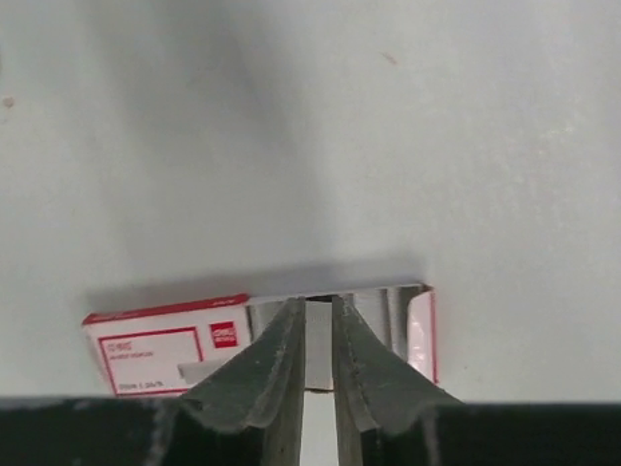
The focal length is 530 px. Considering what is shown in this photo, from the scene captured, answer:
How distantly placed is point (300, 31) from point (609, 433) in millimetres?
173

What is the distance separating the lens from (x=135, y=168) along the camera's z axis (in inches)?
7.92

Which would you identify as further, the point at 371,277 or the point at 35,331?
the point at 35,331

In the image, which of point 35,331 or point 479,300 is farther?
point 35,331

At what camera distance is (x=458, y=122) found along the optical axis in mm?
182

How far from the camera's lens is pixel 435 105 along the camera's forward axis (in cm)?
18.2

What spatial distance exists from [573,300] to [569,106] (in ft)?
0.228

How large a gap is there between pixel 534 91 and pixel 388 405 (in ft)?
0.460

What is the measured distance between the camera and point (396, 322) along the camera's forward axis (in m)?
0.198

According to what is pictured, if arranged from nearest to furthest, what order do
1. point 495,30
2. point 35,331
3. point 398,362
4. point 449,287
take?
point 398,362
point 495,30
point 449,287
point 35,331

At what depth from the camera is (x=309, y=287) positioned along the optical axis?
20.2cm

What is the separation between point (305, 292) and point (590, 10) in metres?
0.137

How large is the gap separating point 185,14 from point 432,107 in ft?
0.304

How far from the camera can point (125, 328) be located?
205 mm

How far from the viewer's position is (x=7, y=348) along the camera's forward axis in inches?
8.92

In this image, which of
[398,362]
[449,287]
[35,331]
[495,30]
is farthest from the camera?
[35,331]

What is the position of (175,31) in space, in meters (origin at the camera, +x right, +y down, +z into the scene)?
(-0.048, -0.071, 0.189)

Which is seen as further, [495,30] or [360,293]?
[360,293]

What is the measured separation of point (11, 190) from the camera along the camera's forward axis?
0.211 metres

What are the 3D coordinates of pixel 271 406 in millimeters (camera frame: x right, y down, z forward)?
(-6, 26, 77)

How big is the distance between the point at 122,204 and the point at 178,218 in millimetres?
23

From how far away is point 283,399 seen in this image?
0.286 ft

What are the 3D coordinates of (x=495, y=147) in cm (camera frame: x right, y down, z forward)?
(6.5, -2.9, 18.2)
